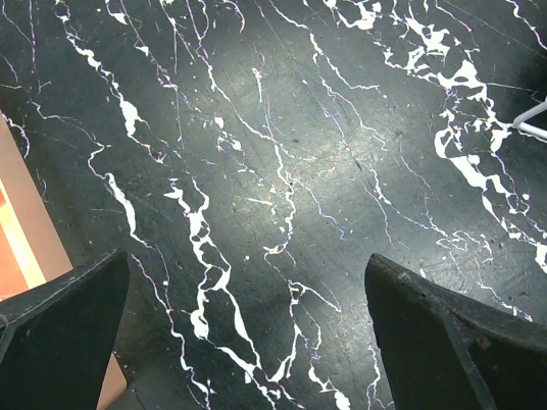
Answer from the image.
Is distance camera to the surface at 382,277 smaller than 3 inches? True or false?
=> False.
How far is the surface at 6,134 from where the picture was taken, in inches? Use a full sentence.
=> The depth of the surface at 6,134 is 11.3 inches.
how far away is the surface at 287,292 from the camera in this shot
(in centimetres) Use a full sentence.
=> Measured from the camera, the surface at 287,292 is 28.0 centimetres away.
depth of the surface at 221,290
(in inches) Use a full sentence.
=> Measured from the camera, the surface at 221,290 is 11.0 inches away.
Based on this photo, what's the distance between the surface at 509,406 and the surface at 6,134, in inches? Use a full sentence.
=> The actual distance between the surface at 509,406 and the surface at 6,134 is close to 13.3 inches.
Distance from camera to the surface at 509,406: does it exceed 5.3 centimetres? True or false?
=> True.
